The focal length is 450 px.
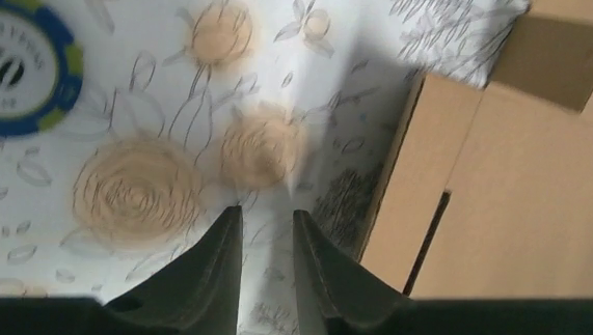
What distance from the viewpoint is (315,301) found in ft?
0.267

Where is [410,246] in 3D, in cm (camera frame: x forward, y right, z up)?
(18.2, 4.6, -3.2)

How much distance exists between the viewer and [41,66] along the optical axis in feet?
0.375

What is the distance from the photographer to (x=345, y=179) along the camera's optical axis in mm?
163

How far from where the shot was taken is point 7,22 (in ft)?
0.354

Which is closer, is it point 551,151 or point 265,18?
point 265,18

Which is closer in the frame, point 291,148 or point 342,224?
point 291,148

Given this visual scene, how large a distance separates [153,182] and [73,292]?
0.048 m

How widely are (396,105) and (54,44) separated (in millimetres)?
108

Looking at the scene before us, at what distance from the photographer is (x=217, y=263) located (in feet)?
0.312

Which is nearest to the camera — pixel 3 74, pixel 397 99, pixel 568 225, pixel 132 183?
pixel 3 74

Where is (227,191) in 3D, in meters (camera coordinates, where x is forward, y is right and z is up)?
(0.149, -0.023, -0.008)

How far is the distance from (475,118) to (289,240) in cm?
8.4

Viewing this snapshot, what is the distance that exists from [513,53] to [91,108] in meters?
0.140

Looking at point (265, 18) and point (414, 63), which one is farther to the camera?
point (414, 63)

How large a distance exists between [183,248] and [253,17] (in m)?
0.080

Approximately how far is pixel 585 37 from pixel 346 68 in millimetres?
70

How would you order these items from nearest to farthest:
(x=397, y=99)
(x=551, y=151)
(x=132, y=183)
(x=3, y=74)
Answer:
(x=3, y=74), (x=132, y=183), (x=397, y=99), (x=551, y=151)

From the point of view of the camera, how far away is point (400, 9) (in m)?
0.143

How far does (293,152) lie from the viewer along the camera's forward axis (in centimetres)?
15.1

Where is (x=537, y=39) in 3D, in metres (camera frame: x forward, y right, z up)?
(0.149, 0.080, 0.042)

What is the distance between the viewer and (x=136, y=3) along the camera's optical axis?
11.7 cm

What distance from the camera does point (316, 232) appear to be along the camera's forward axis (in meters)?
0.118
